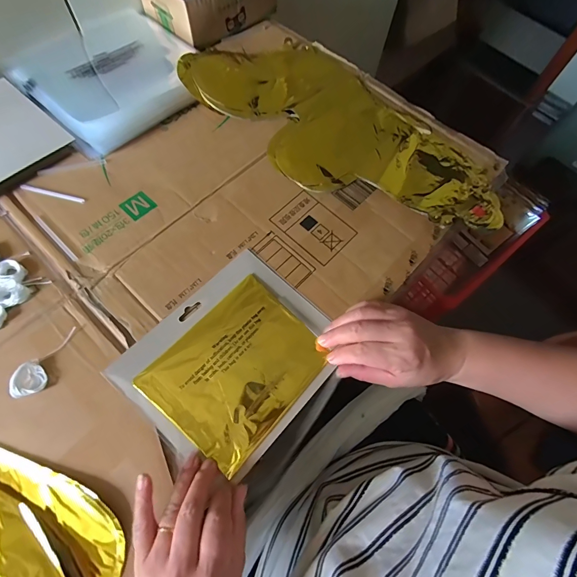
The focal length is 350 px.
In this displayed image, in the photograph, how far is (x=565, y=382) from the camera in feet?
1.071

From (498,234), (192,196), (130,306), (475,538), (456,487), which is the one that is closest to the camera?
(475,538)

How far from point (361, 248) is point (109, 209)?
31.0 cm

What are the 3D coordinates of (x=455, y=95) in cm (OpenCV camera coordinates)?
(75.7, -87.6, 157.7)

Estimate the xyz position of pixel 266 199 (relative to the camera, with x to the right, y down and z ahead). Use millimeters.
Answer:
(-27, -114, 441)

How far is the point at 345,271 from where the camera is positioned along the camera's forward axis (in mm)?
409

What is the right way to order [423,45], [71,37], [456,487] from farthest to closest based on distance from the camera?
1. [423,45]
2. [71,37]
3. [456,487]

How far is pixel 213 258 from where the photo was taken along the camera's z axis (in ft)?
1.313

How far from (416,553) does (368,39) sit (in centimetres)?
157.3

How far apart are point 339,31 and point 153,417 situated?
155.0 cm

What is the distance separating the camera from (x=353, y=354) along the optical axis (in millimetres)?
329

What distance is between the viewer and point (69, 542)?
0.280 m

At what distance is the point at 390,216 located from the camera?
1.451ft

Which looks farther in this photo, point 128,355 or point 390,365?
point 128,355

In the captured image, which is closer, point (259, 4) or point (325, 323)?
point (325, 323)

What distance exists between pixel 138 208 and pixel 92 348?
17.5 centimetres

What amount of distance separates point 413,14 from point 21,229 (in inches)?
58.18

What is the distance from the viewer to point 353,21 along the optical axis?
1.302 metres

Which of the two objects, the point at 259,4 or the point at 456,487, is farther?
the point at 259,4

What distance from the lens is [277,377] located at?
351 mm

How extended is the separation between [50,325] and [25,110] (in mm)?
318

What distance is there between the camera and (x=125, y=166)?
450mm

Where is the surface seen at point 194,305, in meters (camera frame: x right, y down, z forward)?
(-0.102, 0.019, 0.374)
